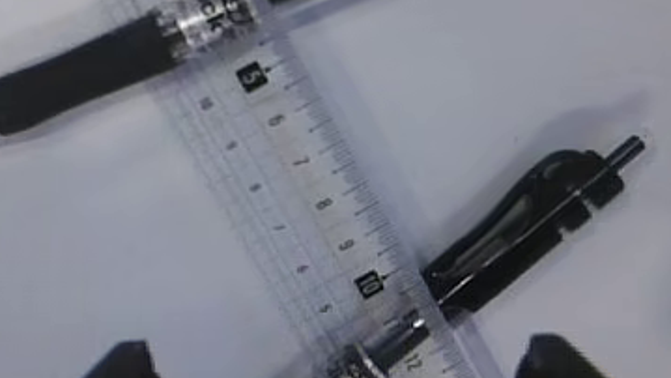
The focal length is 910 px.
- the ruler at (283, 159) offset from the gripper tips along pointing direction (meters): 0.07
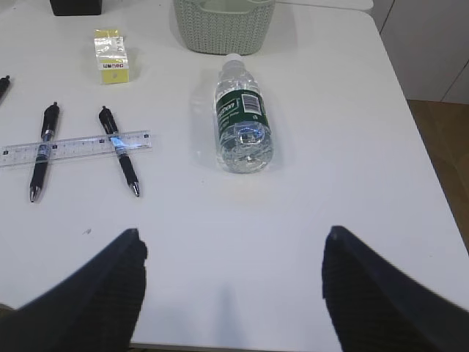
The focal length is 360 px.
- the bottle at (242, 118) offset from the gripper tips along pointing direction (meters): 0.28
